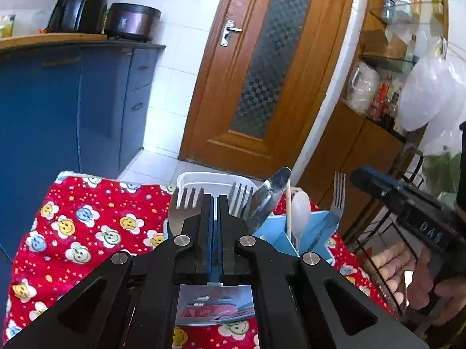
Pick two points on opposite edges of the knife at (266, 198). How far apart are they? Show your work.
Actual size ≈ 2.1 cm
Endpoints: (255, 190), (276, 205)
Size in pixels = √((276 − 255)² + (205 − 190)²) = 26 px
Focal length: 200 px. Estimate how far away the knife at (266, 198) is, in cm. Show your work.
Distance = focal length × actual size / size in pixels = 200 × 2.1 / 26 = 16.2 cm
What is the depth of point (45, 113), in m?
0.391
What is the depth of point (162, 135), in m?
1.444
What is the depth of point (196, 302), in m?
0.123
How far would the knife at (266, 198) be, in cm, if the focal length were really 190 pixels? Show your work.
Distance = focal length × actual size / size in pixels = 190 × 2.1 / 26 = 15.3 cm
